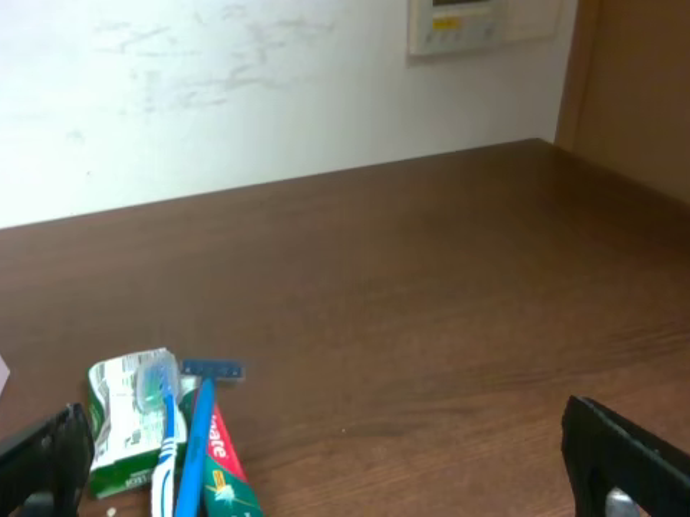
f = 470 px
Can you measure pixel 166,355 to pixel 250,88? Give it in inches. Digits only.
15
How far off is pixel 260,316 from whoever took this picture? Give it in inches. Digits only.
15
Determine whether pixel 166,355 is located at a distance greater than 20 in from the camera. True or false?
false
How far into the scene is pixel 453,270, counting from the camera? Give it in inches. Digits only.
17
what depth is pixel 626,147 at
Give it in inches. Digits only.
25
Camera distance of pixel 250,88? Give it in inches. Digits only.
22
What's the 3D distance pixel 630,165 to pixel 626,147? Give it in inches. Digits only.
1
